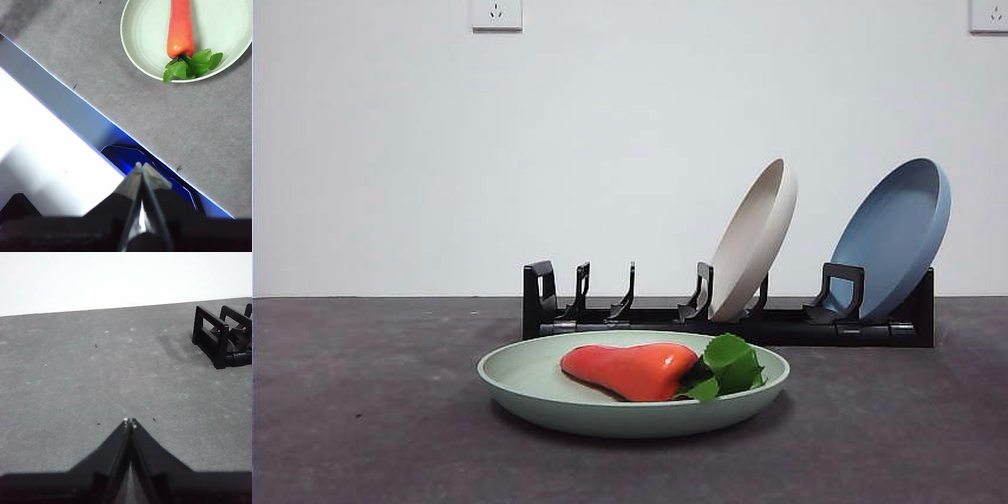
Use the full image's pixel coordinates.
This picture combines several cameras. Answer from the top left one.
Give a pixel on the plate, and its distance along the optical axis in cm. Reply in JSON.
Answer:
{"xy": [218, 32], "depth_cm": 34.5}

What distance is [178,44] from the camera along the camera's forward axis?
12.64 inches

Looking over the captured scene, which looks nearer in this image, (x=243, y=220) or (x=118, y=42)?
(x=243, y=220)

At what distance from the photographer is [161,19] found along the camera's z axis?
380mm

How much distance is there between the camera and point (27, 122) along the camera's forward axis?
428mm

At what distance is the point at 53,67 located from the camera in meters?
0.431

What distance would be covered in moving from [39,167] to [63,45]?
0.217m

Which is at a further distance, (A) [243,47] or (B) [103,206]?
(A) [243,47]

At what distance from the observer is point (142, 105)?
36.4 centimetres

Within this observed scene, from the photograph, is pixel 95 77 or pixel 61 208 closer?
pixel 61 208

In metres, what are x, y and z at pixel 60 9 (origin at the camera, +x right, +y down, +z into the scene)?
(-0.121, -0.218, 0.454)

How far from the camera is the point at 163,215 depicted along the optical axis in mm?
80

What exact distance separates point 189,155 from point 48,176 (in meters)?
0.226

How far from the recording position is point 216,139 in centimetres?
31.9

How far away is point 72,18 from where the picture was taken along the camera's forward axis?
1.446 feet

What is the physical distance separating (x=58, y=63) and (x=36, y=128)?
0.119 meters

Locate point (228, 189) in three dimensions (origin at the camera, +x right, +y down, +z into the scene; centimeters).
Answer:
(13.4, 8.3, 30.2)

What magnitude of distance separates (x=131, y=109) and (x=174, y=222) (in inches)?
12.11
